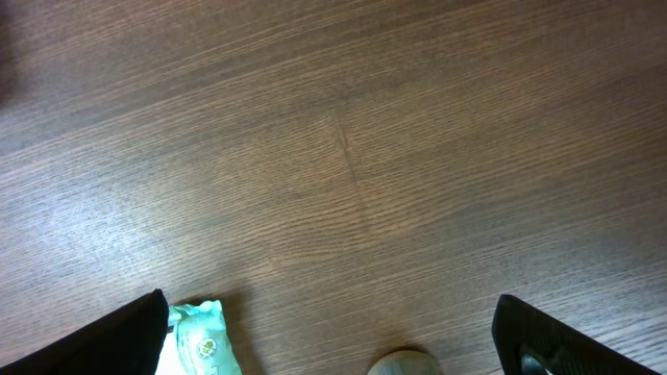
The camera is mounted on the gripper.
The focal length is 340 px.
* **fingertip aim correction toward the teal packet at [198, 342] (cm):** 8.5 left / 10.9 down
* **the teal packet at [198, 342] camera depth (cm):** 21.5
